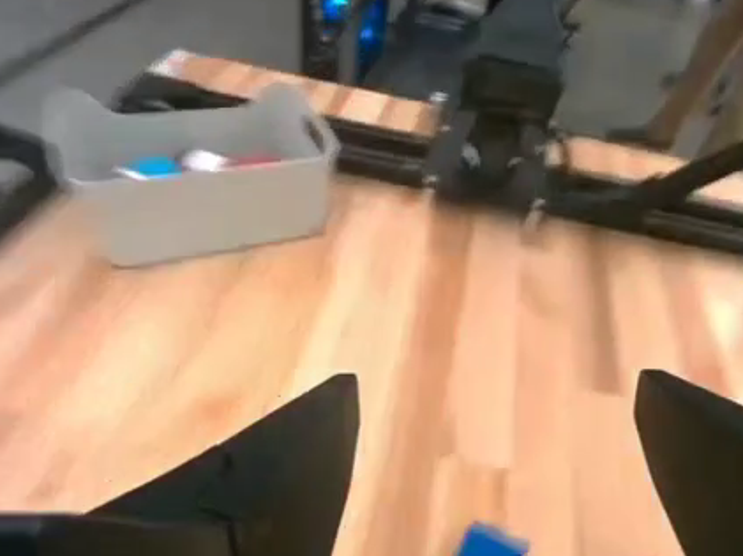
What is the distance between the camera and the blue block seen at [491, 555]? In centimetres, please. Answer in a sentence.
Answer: The blue block seen at [491, 555] has a depth from the camera of 31.0 cm.
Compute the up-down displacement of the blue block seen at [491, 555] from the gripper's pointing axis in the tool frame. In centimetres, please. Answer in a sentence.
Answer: Aligning the fingers with the blue block seen at [491, 555], as seen in the wrist camera, takes a vertical move of 18.3 cm down.
